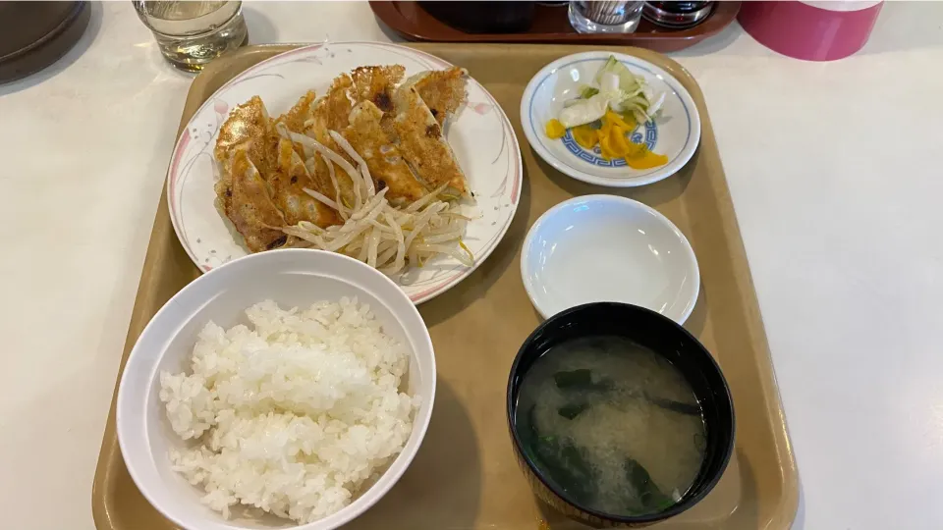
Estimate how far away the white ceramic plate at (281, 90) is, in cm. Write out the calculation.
Opposite edges: (166, 172), (523, 172)
True size ≈ 23.3 cm
Apparent size = 523 - 166 = 357 px
Focal length ≈ 650 px
Distance = focal length · true size / apparent size = 650 · 23.3 / 357 = 42.4 cm
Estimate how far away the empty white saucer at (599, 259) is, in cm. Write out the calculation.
Opposite edges: (520, 261), (697, 261)
True size ≈ 11.1 cm
Apparent size = 697 - 520 = 177 px
Distance = focal length · true size / apparent size = 650 · 11.1 / 177 = 40.8 cm
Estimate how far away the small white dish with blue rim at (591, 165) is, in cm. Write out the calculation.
Opposite edges: (520, 118), (700, 118)
True size ≈ 12.9 cm
Apparent size = 700 - 520 = 180 px
Distance = focal length · true size / apparent size = 650 · 12.9 / 180 = 46.6 cm
